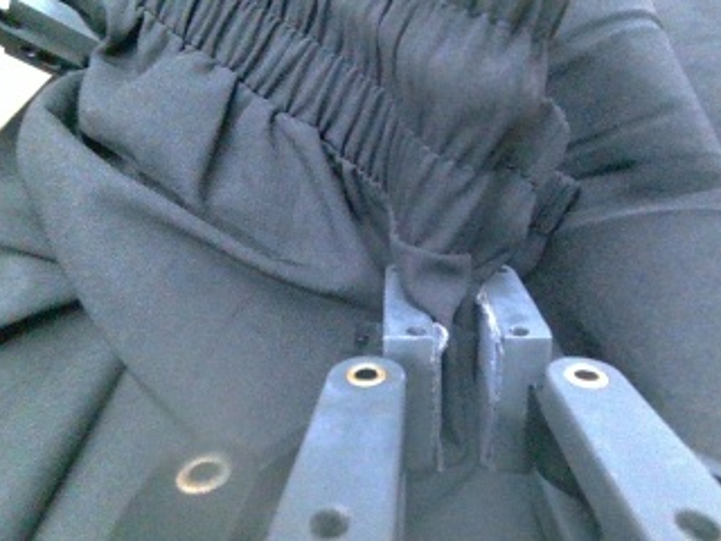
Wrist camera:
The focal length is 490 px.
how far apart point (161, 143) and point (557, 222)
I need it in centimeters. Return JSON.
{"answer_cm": 12.0}
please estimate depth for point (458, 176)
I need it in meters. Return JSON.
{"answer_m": 0.094}
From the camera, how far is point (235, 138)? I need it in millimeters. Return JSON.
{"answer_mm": 152}
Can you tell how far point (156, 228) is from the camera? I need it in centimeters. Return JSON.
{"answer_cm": 16.2}
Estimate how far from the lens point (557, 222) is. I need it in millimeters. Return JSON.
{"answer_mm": 143}
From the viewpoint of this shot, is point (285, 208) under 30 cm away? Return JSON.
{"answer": true}
